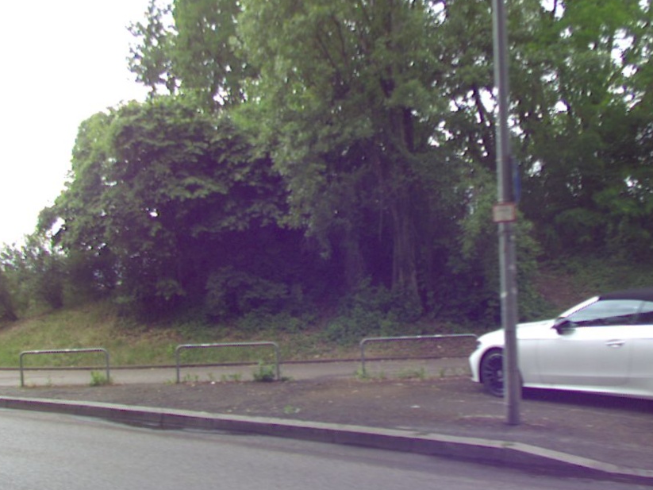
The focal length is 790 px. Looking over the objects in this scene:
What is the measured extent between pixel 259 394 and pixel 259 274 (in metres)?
7.88

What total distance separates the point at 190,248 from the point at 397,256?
226 inches

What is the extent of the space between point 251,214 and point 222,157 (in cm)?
151

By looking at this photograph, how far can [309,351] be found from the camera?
17682mm

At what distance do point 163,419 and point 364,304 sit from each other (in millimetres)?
8312

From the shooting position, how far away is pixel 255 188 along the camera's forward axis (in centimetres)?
1909

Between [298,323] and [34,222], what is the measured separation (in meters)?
7.92

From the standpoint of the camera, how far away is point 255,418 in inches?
407

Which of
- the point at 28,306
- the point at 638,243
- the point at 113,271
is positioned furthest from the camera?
the point at 28,306

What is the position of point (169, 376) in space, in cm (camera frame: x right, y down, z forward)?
(-327, 265, 1620)

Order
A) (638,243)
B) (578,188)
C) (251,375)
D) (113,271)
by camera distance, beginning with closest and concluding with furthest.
(251,375) → (638,243) → (578,188) → (113,271)

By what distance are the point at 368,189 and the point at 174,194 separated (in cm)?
460

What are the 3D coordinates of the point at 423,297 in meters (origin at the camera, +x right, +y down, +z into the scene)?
(2.30, 1.21, 18.95)

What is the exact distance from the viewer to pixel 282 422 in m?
9.88

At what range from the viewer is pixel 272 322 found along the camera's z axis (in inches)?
771

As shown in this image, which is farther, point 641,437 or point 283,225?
point 283,225

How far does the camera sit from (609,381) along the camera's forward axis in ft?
31.3

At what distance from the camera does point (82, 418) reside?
12341 mm

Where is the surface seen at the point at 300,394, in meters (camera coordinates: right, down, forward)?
(-0.43, 2.32, 12.48)

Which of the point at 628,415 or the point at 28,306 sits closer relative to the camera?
the point at 628,415

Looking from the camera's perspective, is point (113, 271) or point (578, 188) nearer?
point (578, 188)

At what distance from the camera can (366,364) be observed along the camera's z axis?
16.5 meters

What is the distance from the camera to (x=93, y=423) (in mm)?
11747
